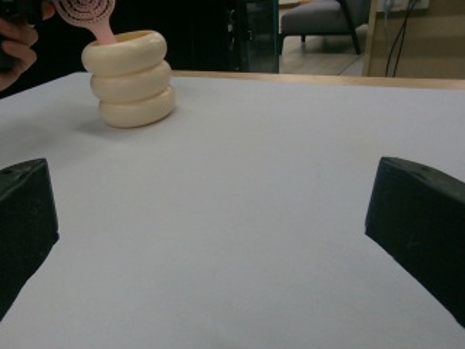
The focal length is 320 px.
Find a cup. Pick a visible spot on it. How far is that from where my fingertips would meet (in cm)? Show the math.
Where the fingertips would meet: at (213, 192), depth: about 11.2 cm
Cup: at (131, 80), depth: about 36.2 cm
Forward = object depth - fingertip depth = 36.2 - 11.2 = 25.0 cm
Right of the fingertips: about -7.4 cm
Down from the fingertips: about -11.4 cm
Total distance = sqrt(forward^2 + right^2 + down^2) = sqrt(25.0^2 + (-7.4)^2 + (-11.4)^2) = 28.5 cm
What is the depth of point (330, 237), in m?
0.191
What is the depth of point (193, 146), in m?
0.327
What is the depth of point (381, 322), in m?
0.143
